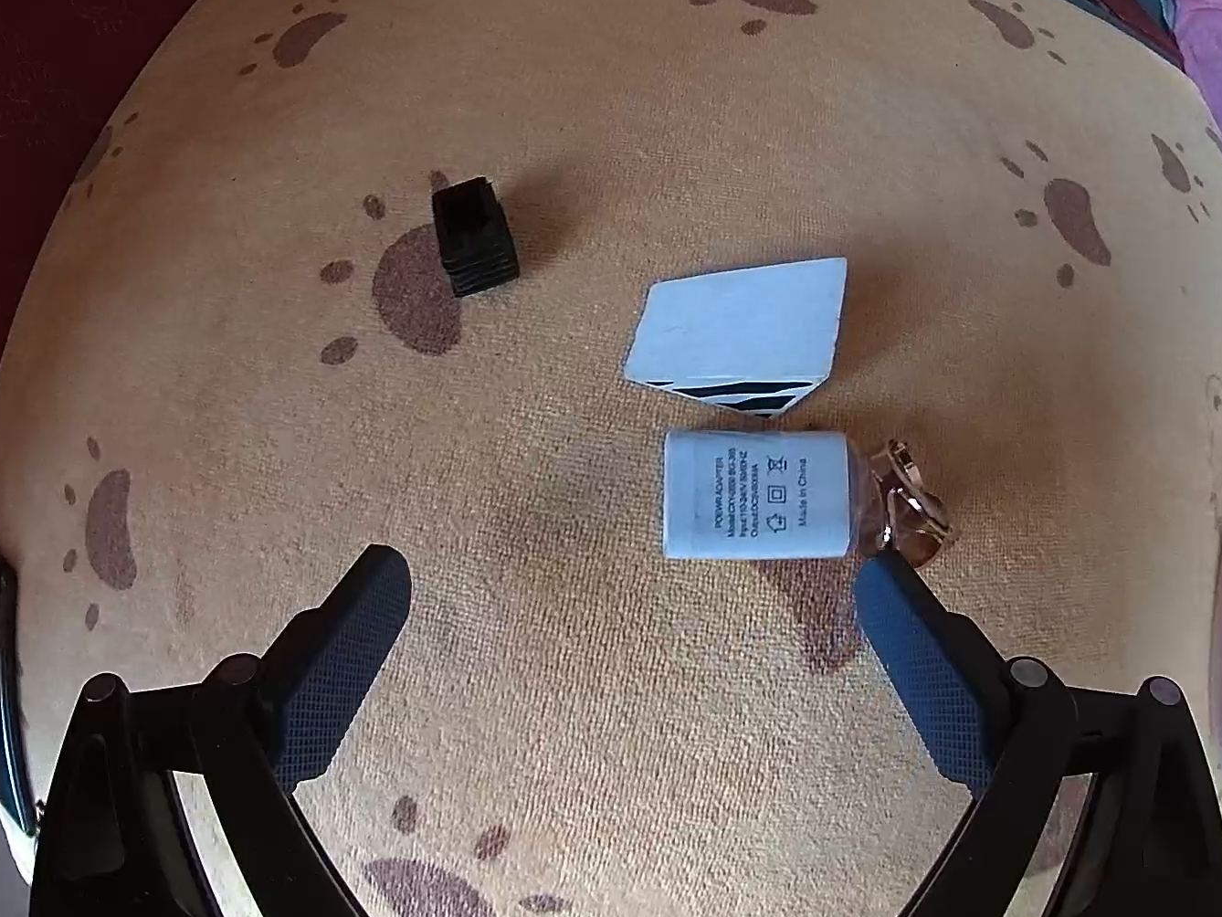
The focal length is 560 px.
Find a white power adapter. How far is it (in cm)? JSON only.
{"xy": [755, 508], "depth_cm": 12.1}
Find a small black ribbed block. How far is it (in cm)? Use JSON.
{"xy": [475, 236], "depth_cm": 13.9}
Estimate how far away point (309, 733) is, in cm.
6.3
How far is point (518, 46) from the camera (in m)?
0.189
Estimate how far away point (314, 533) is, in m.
0.138
